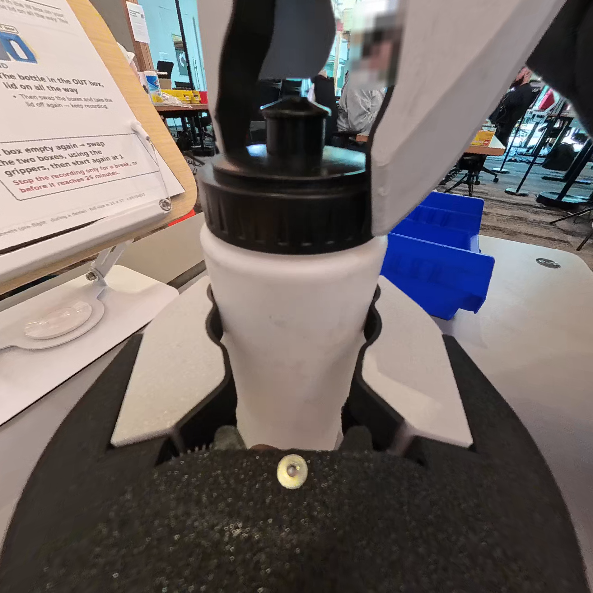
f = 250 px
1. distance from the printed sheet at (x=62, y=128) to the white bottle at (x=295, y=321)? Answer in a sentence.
distance from the printed sheet at (x=62, y=128) to the white bottle at (x=295, y=321) is roughly 0.277 m
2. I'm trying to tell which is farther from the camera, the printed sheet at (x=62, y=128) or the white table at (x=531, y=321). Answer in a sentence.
In terms of distance to the camera, between the printed sheet at (x=62, y=128) and the white table at (x=531, y=321) the larger belongs to the white table.
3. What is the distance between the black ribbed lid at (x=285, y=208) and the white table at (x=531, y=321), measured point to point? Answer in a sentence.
The vector from the black ribbed lid at (x=285, y=208) to the white table at (x=531, y=321) has a length of 0.410 m.
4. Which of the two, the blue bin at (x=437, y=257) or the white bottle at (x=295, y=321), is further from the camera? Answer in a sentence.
Between the blue bin at (x=437, y=257) and the white bottle at (x=295, y=321), the more distant from the lens is the blue bin.
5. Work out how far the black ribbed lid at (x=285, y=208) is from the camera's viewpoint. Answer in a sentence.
The camera sees the black ribbed lid at (x=285, y=208) at a depth of 0.065 m.
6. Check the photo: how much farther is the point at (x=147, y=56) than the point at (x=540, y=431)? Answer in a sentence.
Seen from the camera, the point at (x=147, y=56) lies further off than the point at (x=540, y=431) by about 4.024 m.
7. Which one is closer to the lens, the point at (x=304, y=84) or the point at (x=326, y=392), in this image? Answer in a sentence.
Looking at the point at (x=304, y=84) and the point at (x=326, y=392), what sits nearer the lens is the point at (x=326, y=392).
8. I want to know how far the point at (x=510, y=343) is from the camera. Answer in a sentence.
The estimated depth of the point at (x=510, y=343) from the camera is 0.298 m.
